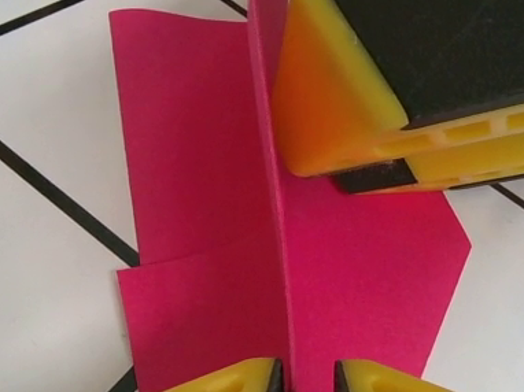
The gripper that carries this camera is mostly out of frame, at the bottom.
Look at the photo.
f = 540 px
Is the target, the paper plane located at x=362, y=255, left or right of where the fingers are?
right
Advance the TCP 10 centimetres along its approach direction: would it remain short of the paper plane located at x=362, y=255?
no
